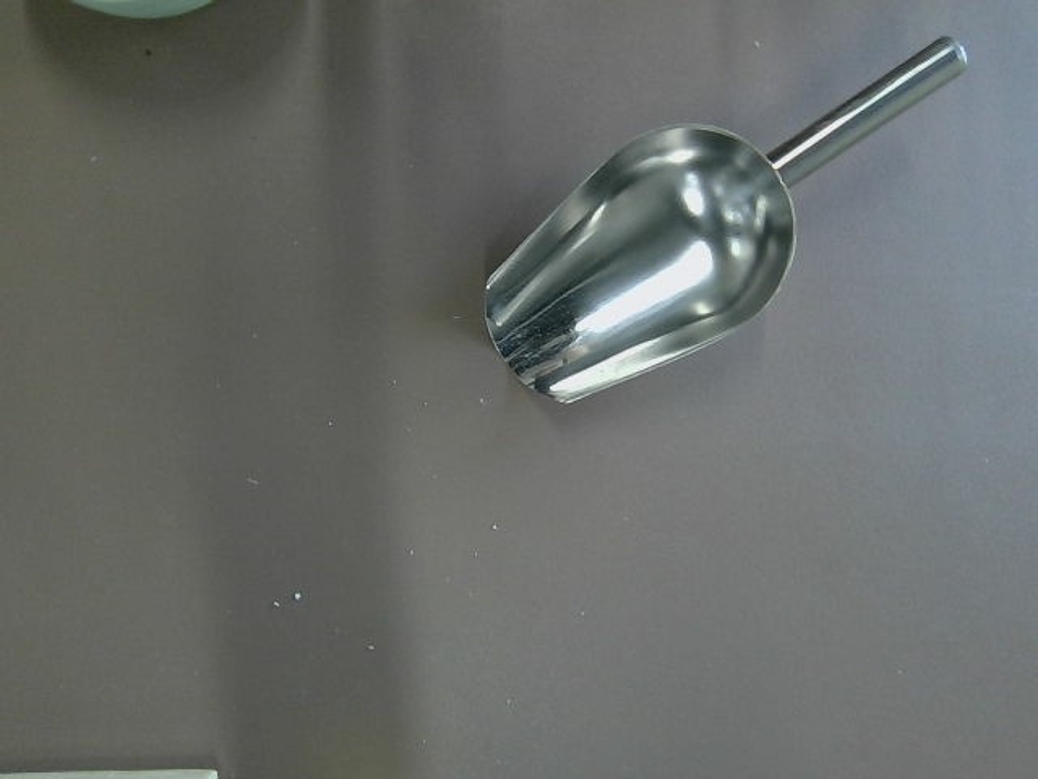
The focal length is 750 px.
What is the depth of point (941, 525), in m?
0.379
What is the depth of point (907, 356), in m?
0.378
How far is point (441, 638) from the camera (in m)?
0.372
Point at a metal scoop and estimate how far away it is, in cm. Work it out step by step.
Position in the image: (649, 268)
Edges: (505, 360), (958, 42)
Apparent size = sqrt((958 - 505)**2 + (360 - 42)**2) = 553 px
Physical size ~ 24.4 cm
Distance = focal length * physical size / apparent size = 750 * 24.4 / 553 = 33.1 cm
